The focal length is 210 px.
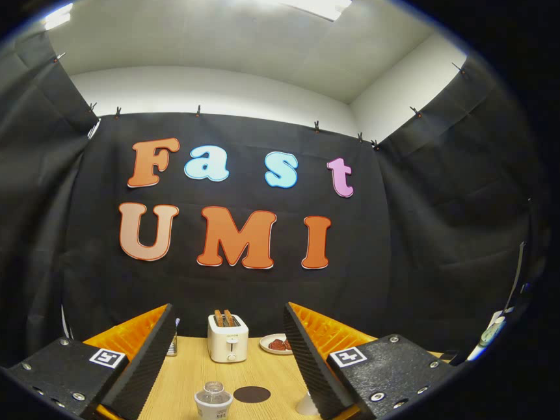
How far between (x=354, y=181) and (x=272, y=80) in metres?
2.30

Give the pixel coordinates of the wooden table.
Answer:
[179,392]

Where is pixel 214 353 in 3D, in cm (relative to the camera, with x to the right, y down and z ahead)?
(-16.6, 50.0, 48.4)

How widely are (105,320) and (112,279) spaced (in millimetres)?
245

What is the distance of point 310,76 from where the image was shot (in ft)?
8.13

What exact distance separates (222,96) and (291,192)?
5.792ft

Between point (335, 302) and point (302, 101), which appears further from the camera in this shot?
point (302, 101)

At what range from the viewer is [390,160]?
1464 millimetres

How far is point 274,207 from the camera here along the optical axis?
3.404 ft

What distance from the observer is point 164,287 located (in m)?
0.75

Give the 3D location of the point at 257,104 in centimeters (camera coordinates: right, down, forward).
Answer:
(-18.5, -140.0, 218.2)

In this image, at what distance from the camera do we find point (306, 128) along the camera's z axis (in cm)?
141.1

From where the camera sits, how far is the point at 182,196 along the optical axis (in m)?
0.91

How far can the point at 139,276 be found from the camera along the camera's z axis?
0.73m

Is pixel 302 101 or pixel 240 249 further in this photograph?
pixel 302 101

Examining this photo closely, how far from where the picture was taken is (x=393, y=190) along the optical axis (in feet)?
4.47

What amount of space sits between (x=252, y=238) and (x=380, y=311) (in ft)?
3.20

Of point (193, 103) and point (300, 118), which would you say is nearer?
point (193, 103)
